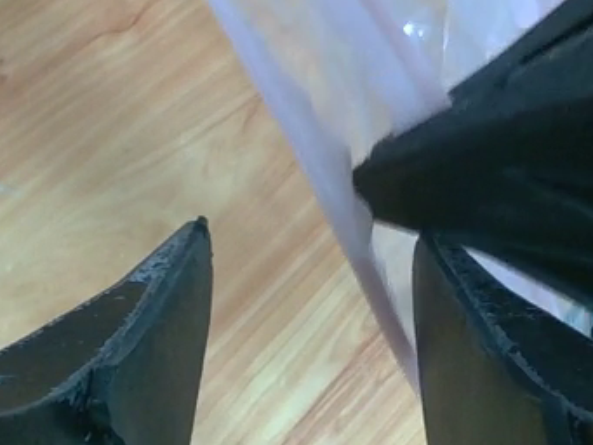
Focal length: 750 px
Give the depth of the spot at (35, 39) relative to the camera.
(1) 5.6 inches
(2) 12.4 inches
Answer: 2
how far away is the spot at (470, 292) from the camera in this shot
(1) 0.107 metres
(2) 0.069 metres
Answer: 1
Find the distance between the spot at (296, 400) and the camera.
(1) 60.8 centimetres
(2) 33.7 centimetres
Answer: 2
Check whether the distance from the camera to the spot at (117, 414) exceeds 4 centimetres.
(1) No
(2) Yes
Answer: 2
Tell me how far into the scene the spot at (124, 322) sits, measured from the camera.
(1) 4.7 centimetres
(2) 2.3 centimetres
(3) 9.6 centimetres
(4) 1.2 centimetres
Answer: 3
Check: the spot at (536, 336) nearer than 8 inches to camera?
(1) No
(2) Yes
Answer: 2
